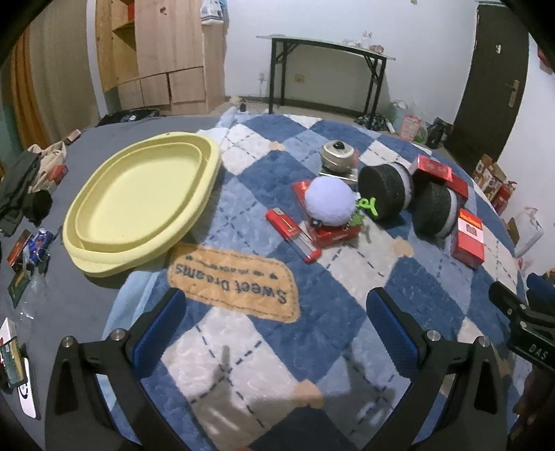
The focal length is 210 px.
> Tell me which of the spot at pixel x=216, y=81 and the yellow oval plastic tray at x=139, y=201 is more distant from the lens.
spot at pixel x=216, y=81
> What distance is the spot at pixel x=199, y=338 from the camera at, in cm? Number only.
17.1
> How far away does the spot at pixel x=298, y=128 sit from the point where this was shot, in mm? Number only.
399
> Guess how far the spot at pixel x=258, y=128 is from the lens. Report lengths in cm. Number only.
39.2
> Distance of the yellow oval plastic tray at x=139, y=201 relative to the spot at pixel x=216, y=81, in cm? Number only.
188.2
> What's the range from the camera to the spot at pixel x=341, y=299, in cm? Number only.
19.9
